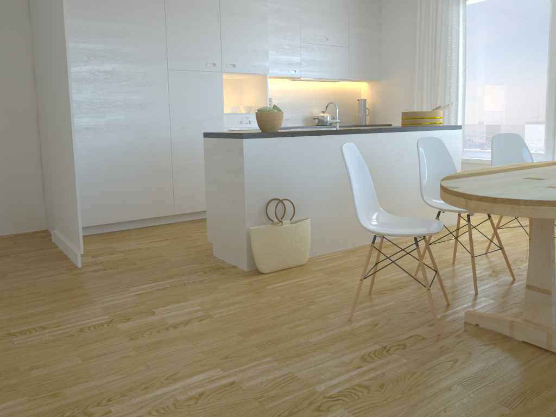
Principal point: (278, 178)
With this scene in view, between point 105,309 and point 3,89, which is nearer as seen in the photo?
point 105,309

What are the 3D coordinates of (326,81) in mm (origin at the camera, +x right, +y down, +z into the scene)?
(643, -1298, 6429)

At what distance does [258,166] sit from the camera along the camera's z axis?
329 cm

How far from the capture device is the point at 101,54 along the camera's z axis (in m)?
4.35

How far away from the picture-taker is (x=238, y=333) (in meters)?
2.35

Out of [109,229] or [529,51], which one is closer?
[109,229]

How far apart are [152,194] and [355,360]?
317 centimetres

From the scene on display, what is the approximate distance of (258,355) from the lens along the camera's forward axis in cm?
212

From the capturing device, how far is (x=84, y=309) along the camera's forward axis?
8.80 feet

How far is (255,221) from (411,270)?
1.11m

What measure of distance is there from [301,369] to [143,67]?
3.48 metres

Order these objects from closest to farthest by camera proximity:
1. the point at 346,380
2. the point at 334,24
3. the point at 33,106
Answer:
the point at 346,380, the point at 33,106, the point at 334,24

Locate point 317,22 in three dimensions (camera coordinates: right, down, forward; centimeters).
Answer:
(50, -194, 598)

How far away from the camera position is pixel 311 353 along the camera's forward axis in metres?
2.13

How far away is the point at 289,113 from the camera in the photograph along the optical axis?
633 centimetres

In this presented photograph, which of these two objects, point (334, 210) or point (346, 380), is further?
point (334, 210)

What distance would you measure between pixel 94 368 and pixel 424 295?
1805 mm

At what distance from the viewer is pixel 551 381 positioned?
1858mm

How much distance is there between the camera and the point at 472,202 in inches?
73.4

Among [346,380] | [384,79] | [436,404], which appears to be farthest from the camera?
[384,79]

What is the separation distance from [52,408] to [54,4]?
2847 mm

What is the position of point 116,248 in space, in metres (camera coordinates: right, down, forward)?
(-1.34, 0.59, 3.98)

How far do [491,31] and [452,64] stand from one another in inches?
21.2
